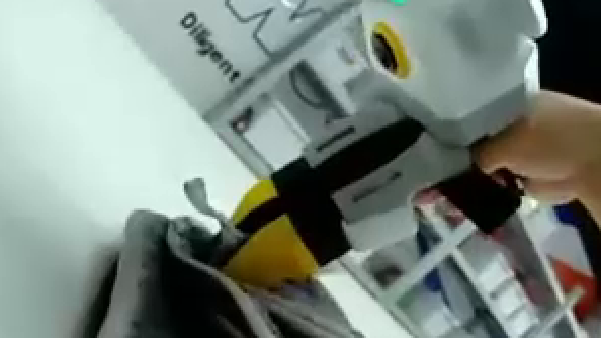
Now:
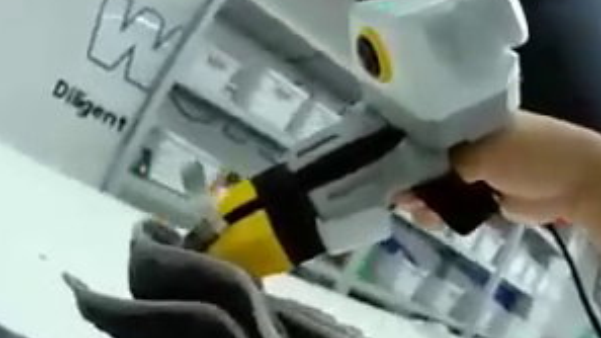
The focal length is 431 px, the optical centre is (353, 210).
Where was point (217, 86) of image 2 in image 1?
[339, 77]
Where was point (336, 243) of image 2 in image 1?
moved
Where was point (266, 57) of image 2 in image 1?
hidden
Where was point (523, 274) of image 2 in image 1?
out of view
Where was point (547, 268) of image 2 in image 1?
out of view
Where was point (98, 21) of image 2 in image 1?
out of view
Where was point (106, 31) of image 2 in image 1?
out of view
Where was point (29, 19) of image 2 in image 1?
out of view
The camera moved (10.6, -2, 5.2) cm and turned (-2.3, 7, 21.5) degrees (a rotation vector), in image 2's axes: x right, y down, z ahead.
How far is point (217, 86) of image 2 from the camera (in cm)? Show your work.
Match in image 1: (339, 77)
Lens distortion: too large to triangulate
Depth ~ 222.1 cm
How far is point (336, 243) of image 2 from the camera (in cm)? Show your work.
Match in image 1: it moved, so can't triangulate
Depth ~ 22.9 cm
